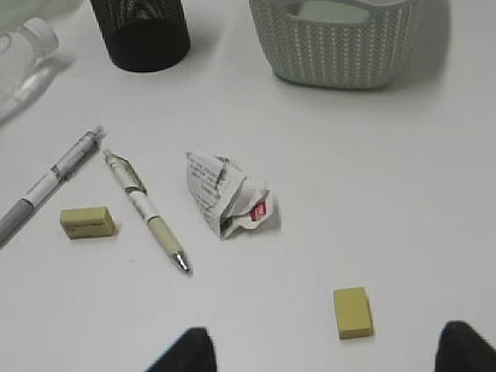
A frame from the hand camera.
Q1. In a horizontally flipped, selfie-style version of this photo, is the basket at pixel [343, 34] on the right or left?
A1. Left

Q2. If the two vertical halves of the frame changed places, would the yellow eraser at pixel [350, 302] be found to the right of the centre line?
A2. No

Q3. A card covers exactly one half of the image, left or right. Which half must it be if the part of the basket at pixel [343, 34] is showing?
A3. Left

